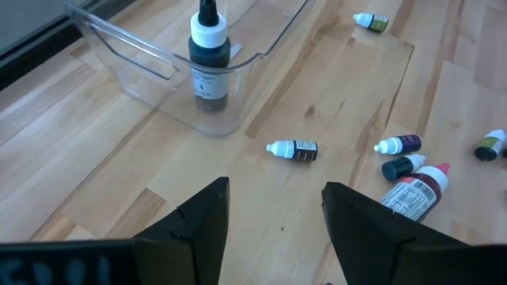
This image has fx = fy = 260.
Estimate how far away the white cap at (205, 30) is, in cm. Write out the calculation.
Physical size ~ 2.7 cm
Edge pixels: (191, 30), (226, 30)
Size in the image = 226 - 191 = 35 px
Depth = focal length * physical size / size in the image = 260 * 2.7 / 35 = 20.1 cm
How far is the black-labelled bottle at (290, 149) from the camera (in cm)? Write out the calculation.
Physical size ~ 4.9 cm
Edge pixels: (266, 148), (317, 152)
Size in the image = sqrt((317 - 266)**2 + (152 - 148)**2) = 51 px
Depth = focal length * physical size / size in the image = 260 * 4.9 / 51 = 25.0 cm
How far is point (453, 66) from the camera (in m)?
0.36
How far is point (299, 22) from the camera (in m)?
0.36
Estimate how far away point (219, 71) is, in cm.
17.5
